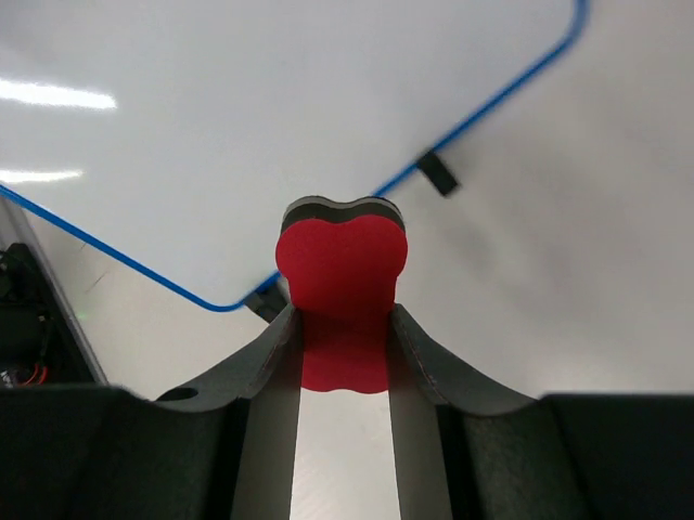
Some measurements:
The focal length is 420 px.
**Question:** between the spot at pixel 115,326 and the spot at pixel 385,226 which is further from camera
**Answer:** the spot at pixel 115,326

**Question:** Who's farther from the camera here, the spot at pixel 524,322 or the spot at pixel 163,22?
**Answer:** the spot at pixel 524,322

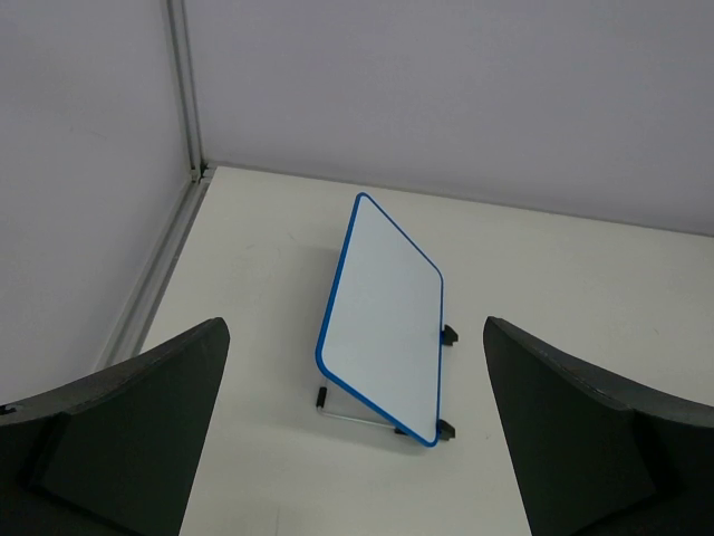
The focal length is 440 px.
**Question:** between the spot at pixel 280,185 and the spot at pixel 163,101 which is further from camera
**Answer:** the spot at pixel 280,185

**Question:** Who's farther from the camera here, the spot at pixel 403,145 or the spot at pixel 42,367?
**Answer:** the spot at pixel 403,145

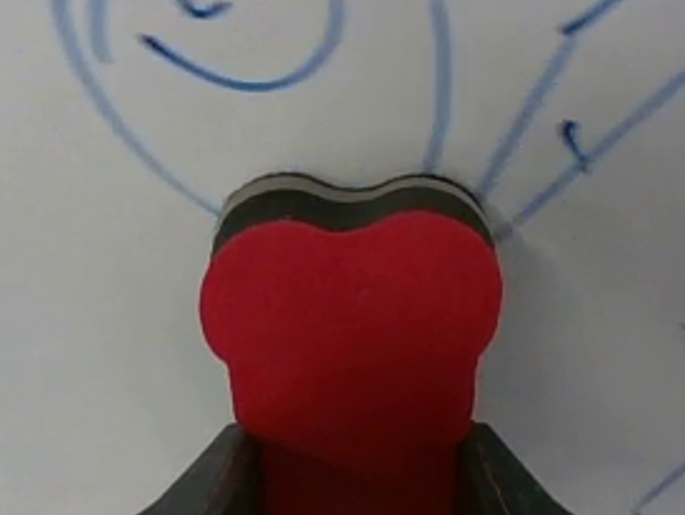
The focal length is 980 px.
**Question:** Who's farther from the camera here, the spot at pixel 238,328 or the spot at pixel 511,326?
**Answer:** the spot at pixel 511,326

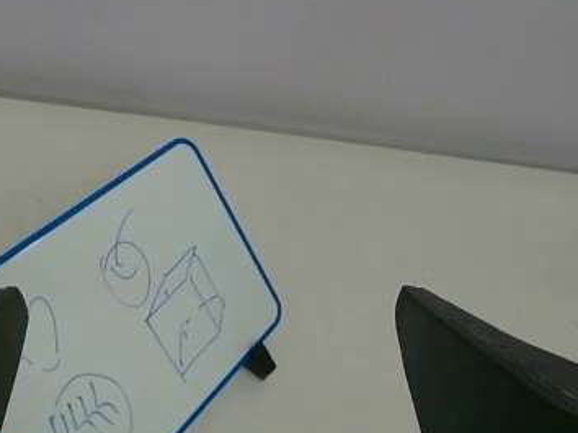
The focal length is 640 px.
**Question:** Who's farther from the camera here, the spot at pixel 567,66 or the spot at pixel 291,208?
**Answer:** the spot at pixel 567,66

